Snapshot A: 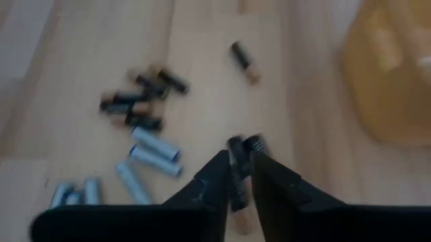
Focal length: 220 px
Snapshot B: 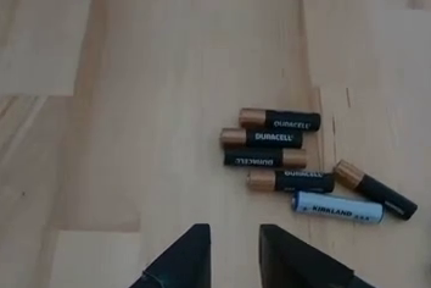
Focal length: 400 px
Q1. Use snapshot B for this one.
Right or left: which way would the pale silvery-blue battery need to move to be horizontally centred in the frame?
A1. Left

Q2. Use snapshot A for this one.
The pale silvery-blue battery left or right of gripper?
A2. Left

